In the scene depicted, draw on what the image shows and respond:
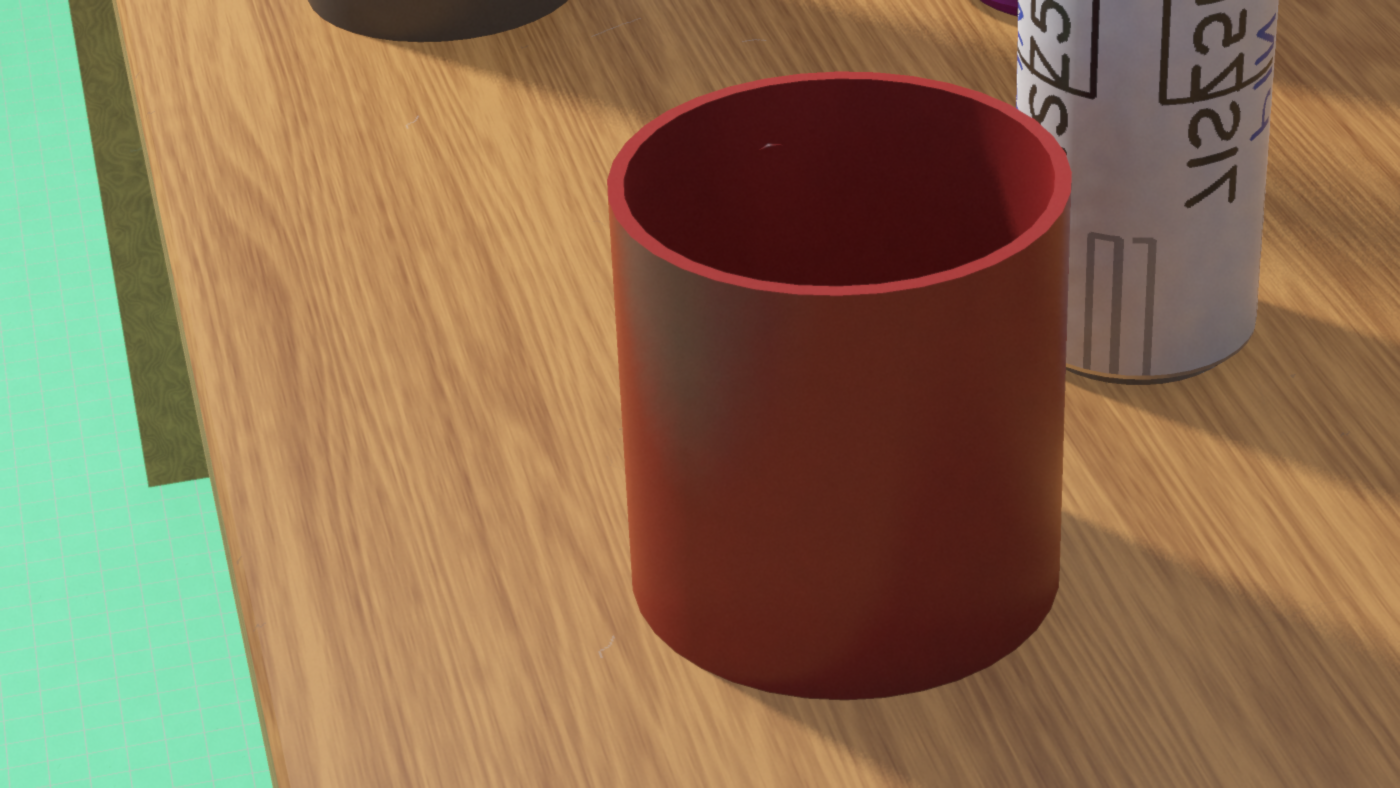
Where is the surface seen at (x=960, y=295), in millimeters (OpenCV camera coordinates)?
(45, -17, 528)

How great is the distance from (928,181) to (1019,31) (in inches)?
2.14

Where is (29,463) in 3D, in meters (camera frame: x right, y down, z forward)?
(-0.401, 0.042, 1.830)

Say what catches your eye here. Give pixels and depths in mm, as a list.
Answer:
- mug (842, 411): 536 mm

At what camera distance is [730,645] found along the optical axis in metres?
0.571

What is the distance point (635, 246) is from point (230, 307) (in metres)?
0.185

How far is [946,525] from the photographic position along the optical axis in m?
0.553

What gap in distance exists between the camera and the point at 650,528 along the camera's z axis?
0.576m

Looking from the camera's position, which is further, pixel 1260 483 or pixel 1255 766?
pixel 1260 483

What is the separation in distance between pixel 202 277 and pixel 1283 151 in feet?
0.856

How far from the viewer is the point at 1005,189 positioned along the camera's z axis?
585 mm

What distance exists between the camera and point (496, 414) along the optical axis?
65.8cm

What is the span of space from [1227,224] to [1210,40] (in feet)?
0.147

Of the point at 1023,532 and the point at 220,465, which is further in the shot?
the point at 220,465

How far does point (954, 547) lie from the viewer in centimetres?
55.7

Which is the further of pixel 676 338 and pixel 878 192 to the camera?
pixel 878 192

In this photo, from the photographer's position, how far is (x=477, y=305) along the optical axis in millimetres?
696

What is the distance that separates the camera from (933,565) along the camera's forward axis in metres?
0.557
